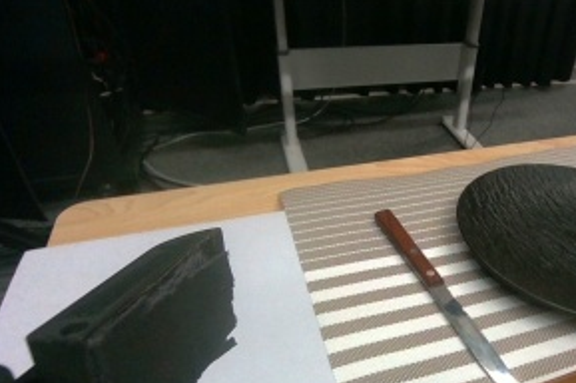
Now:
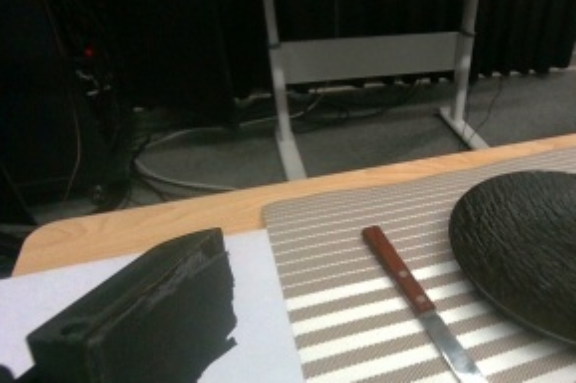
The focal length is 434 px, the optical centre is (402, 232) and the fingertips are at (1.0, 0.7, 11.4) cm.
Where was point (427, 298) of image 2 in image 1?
[436, 273]
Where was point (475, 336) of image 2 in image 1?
[481, 307]
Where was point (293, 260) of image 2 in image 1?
[311, 238]
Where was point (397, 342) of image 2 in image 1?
[408, 311]
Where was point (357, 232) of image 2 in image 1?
[370, 215]
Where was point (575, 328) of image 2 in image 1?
[574, 301]
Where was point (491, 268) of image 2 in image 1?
[496, 248]
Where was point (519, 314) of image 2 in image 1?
[524, 287]
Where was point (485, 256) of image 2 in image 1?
[490, 238]
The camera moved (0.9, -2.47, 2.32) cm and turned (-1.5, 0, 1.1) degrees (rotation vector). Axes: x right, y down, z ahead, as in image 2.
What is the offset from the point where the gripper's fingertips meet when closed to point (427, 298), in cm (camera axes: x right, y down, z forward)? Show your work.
In image 1: (436, 273)
Lens distortion: small
With the camera's turn undone = (436, 273) rotated by (1.5, 0, -1.1) degrees = (437, 261)
Parallax in y = 261 - 298 = -37 px
Pixels from centre = 261 - 232 = 29 px
Depth = (focal length × move down - pixels from centre × move ahead) / parallax = (434 × (-2.47) - 29 × 2.32) / (-37) = (-1071.98 - 67.28) / (-37) = -1139.26 / (-37) = 30.8 cm
Right of the camera = (x - centre x) × depth / focal length = (427 - 402) × 30.8 / 434 = 1.8 cm
Down from the camera = (y - centre y) × depth / focal length = (298 - 232) × 30.8 / 434 = 4.7 cm
From the fingertips = (right, down, depth) - fingertips = (1.8, 4.7, 30.8) - (1.0, 0.7, 11.4) = (0.8, 4.0, 19.4) cm
Between the fingers? no
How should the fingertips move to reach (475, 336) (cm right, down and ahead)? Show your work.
In image 1: (481, 307)
Lens distortion: small
With the camera's turn undone = (481, 307) rotated by (1.5, 0, -1.1) degrees = (482, 294)
Parallax in y = 294 - 336 = -42 px
Pixels from centre = 294 - 232 = 62 px
Depth = (focal length × move down - pixels from centre × move ahead) / parallax = (434 × (-2.47) - 62 × 2.32) / (-42) = (-1071.98 - 143.84) / (-42) = -1215.82 / (-42) = 28.9 cm
Right of the camera = (x - centre x) × depth / focal length = (475 - 402) × 28.9 / 434 = 4.9 cm
Down from the camera = (y - centre y) × depth / focal length = (336 - 232) × 28.9 / 434 = 6.9 cm
From the fingertips = (right, down, depth) - fingertips = (4.9, 6.9, 28.9) - (1.0, 0.7, 11.4) = (3.9, 6.2, 17.5) cm
Between the fingers? no
